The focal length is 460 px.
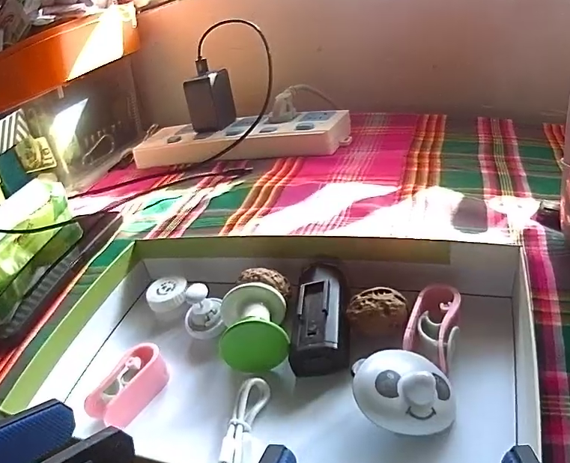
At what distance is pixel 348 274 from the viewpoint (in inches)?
10.04

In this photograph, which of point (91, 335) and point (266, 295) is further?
point (91, 335)

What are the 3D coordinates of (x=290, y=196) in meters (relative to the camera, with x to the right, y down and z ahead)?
(0.004, -0.029, 0.381)

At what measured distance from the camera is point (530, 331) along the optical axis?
16.2 cm

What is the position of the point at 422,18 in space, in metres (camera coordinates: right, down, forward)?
(0.146, -0.265, 0.500)

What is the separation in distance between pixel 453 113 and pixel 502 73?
0.079 m

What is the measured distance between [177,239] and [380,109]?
0.375 m

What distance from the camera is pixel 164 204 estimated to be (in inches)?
17.06

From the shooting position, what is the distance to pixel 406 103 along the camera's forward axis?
1.824 feet

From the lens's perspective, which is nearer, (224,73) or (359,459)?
(359,459)

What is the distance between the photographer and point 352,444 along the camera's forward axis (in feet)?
0.570

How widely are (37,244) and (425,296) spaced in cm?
35.9

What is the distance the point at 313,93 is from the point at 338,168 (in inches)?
6.52

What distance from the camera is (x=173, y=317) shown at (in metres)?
0.266

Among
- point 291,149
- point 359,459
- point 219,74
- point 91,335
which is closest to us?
point 359,459

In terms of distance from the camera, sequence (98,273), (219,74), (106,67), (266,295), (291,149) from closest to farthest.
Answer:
1. (266,295)
2. (98,273)
3. (291,149)
4. (219,74)
5. (106,67)

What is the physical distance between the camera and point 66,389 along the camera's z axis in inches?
9.19

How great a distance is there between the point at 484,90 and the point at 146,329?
45.8 cm

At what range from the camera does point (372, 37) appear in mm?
537

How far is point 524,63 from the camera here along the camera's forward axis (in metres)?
0.470

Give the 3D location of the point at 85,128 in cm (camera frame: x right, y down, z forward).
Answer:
(-28.3, -15.5, 60.0)

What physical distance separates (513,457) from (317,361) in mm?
119

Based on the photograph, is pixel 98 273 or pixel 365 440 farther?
pixel 98 273
